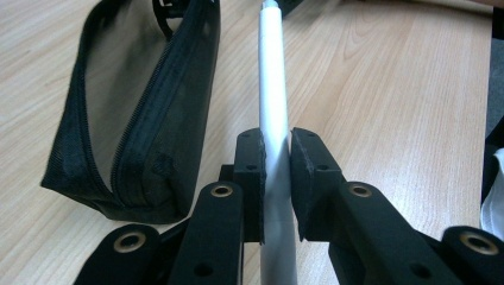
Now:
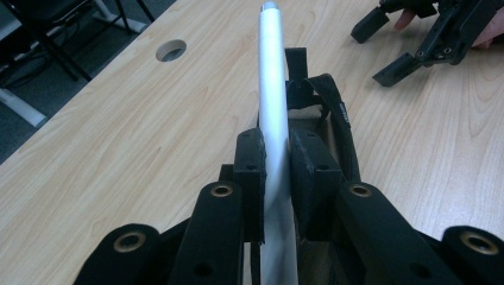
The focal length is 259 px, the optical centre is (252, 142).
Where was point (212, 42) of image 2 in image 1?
out of view
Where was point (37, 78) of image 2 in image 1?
out of view
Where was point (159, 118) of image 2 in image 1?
[38, 26]
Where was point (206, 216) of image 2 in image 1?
on the gripper
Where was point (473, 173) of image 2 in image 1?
[340, 85]
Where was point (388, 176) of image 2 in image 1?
hidden
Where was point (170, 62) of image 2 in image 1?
out of view
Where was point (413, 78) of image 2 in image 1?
[305, 15]
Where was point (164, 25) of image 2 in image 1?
out of view
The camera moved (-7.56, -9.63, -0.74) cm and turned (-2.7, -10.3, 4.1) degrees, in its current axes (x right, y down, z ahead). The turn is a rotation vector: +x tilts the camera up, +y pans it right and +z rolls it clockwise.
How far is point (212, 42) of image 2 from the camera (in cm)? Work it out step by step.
In image 1: out of view, so can't triangulate
Depth by eye ~ 38.2 cm
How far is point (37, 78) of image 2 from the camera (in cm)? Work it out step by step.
In image 1: out of view, so can't triangulate
Depth by eye ~ 148.6 cm
